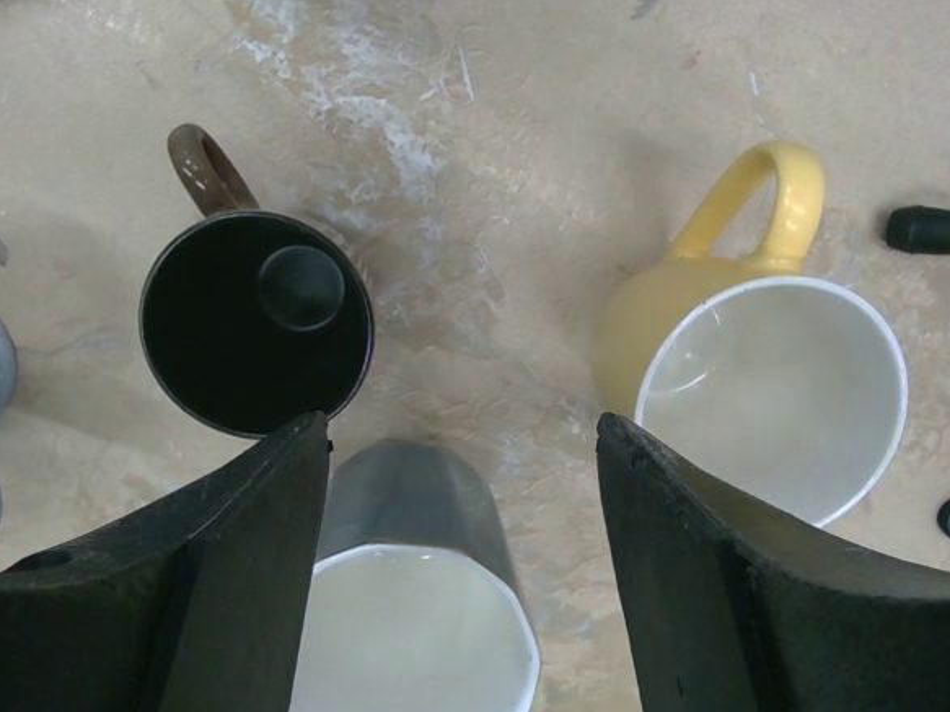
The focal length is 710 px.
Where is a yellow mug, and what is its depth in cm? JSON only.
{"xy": [750, 364], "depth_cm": 27.6}
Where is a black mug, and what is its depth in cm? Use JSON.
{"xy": [255, 312], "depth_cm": 27.5}
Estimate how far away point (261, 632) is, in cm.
9.8
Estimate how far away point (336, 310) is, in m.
0.280
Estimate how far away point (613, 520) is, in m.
0.135
